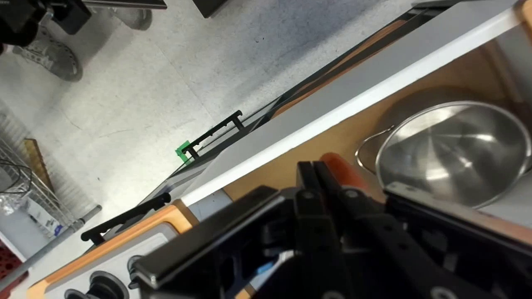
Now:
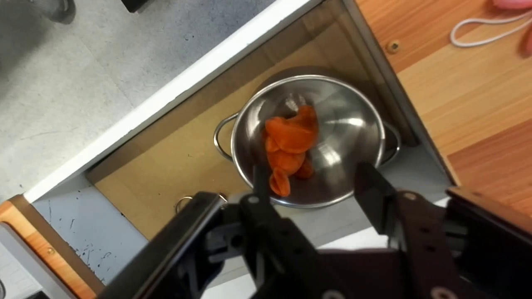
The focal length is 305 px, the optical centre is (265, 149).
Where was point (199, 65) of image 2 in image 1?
[365, 95]
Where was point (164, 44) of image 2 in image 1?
[235, 47]
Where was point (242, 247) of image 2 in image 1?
on the gripper
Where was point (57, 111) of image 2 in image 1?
[132, 110]
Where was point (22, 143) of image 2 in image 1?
[101, 140]
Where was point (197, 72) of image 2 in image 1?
[362, 100]
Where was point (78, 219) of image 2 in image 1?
hidden
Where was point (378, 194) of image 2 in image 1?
on the gripper
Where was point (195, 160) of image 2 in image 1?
hidden
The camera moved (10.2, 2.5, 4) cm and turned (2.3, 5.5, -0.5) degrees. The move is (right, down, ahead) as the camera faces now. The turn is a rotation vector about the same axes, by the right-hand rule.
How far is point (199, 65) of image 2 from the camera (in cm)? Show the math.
In image 1: (365, 95)
Lens distortion: small
Corrected for the turn = (365, 95) rotated by (-2.3, -5.5, 0.5) degrees = (333, 110)
Disparity in x = 333 - 199 = 134 px
Pixels from centre = 333 - 265 = 68 px
Depth = (focal length × move right - pixels from centre × move ahead) / disparity = (305 × 10.2 - 68 × 4) / 134 = (3111 - 272) / 134 = 2839 / 134 = 21.2 cm
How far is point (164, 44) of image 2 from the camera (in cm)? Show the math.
In image 1: (235, 47)
Lens distortion: small
Corrected for the turn = (235, 47) rotated by (-2.3, -5.5, 0.5) degrees = (206, 59)
Disparity in x = 206 - 164 = 42 px
Pixels from centre = 206 - 265 = -59 px
Depth = (focal length × move right - pixels from centre × move ahead) / disparity = (305 × 10.2 - (-59) × 4) / 42 = (3111 - (-236)) / 42 = 3347 / 42 = 79.7 cm
